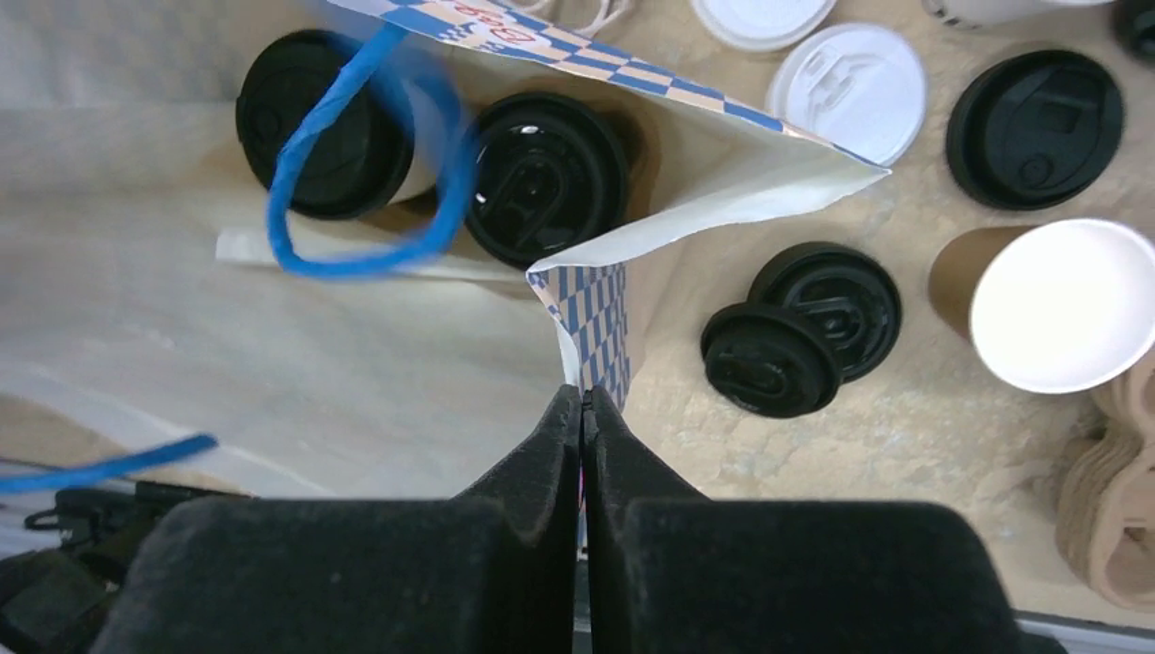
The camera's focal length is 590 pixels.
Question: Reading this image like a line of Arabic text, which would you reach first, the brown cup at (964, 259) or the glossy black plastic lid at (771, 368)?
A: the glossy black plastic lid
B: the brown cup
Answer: B

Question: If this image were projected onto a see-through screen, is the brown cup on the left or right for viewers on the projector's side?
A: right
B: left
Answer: A

